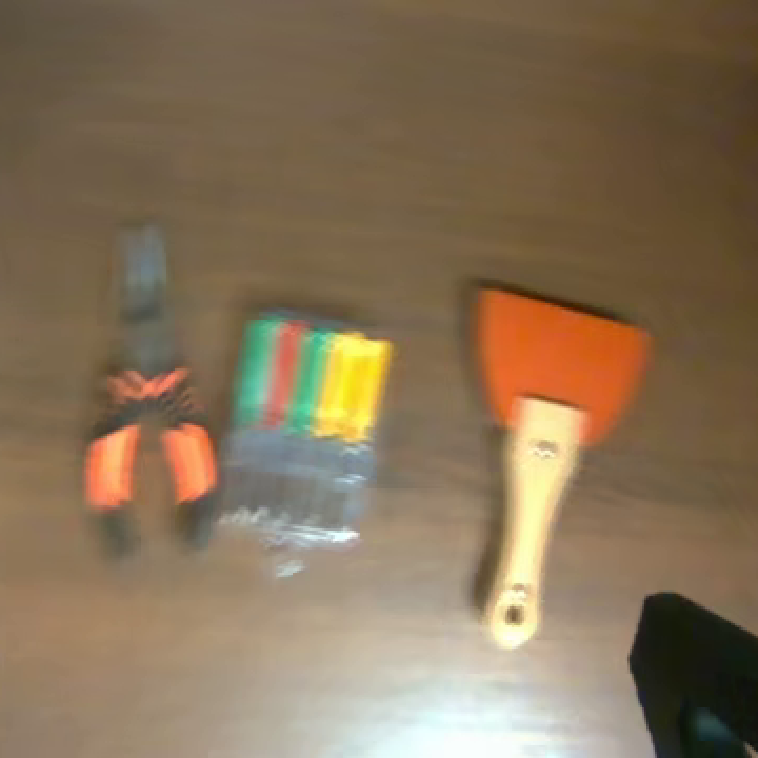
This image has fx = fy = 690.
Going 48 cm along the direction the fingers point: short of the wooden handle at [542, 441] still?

No.

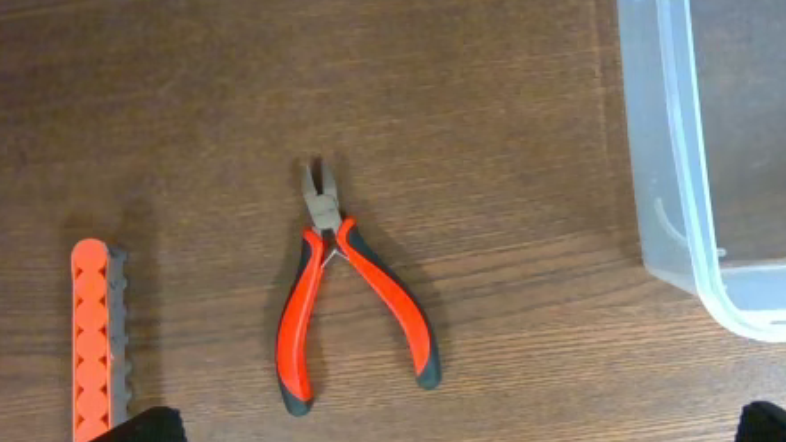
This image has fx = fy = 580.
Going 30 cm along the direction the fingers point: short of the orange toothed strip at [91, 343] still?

No.

